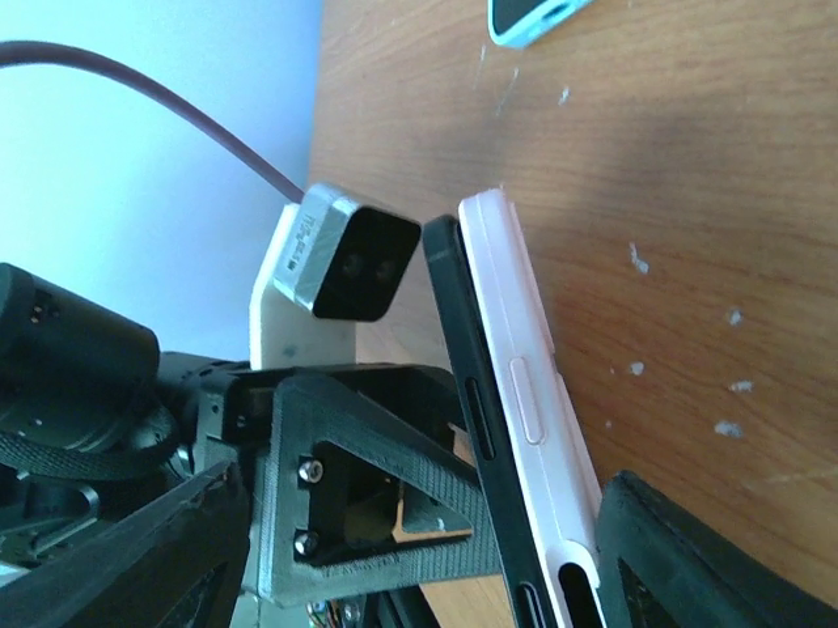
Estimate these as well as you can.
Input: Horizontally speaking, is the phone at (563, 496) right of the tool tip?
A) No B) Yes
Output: B)
